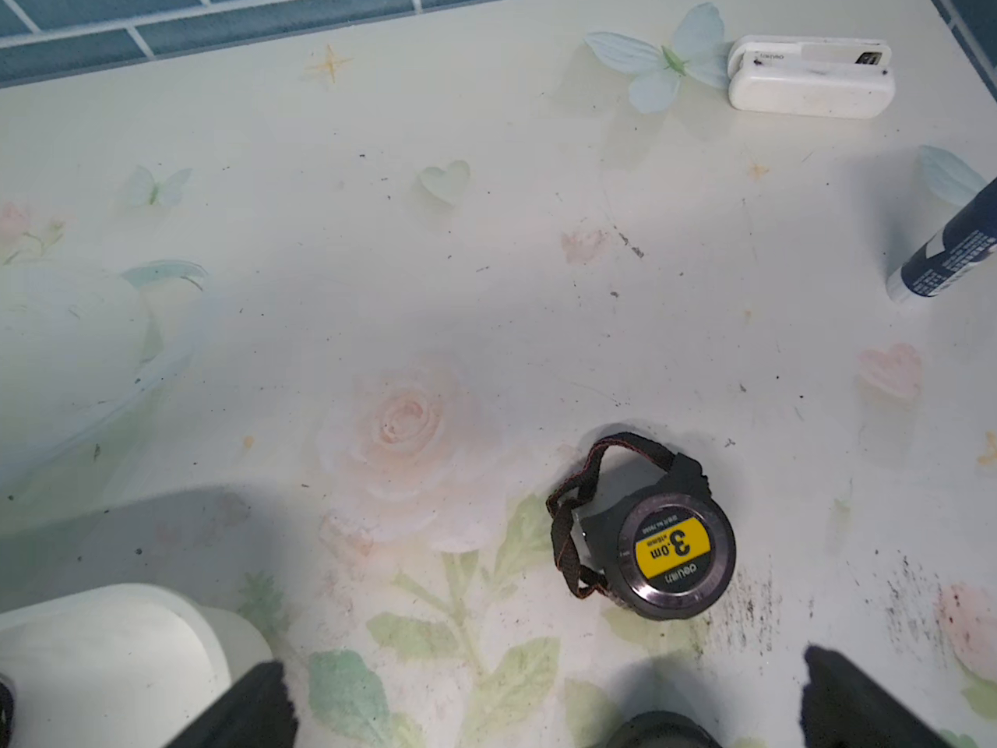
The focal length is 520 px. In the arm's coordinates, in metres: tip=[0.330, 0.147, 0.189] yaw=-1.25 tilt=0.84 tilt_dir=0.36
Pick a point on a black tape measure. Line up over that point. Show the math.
Black tape measure: at (658, 541)
Where the gripper would land: (548, 631)
Offset right in the picture: about 0.051 m
Offset up in the picture: about 0.038 m
Picture right, in the arm's axes = (cos(yaw), sin(yaw)) = (cos(-1.25), sin(-1.25)) = (0.315, -0.949)
Picture up, in the arm's axes = (-sin(yaw), cos(yaw)) = (0.949, 0.315)
Move = offset right * picture right + offset up * picture up = 0.051 * (0.315, -0.949) + 0.038 * (0.949, 0.315) = (0.052, -0.036) m
New position = tip + move = (0.330, 0.147) + (0.052, -0.036) = (0.382, 0.111) m
Length of the move = sqrt(0.052^2 + (-0.036)^2) = 0.063 m
Lined up already (within 0.02 m)? 0.063 >= 0.02, so no
